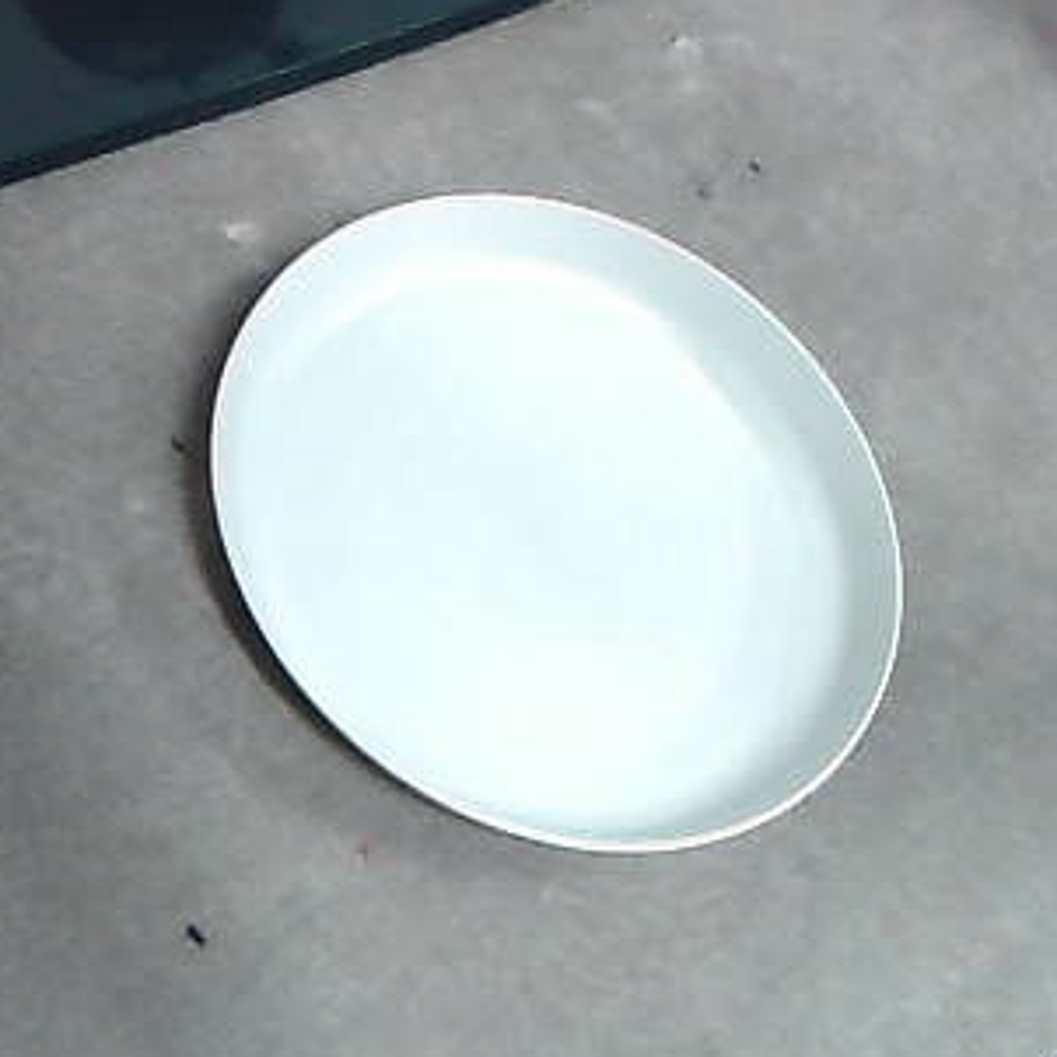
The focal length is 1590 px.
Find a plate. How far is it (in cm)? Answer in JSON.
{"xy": [551, 512], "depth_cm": 41.9}
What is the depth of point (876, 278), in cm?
50.0
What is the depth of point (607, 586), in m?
0.416
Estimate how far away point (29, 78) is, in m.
0.407
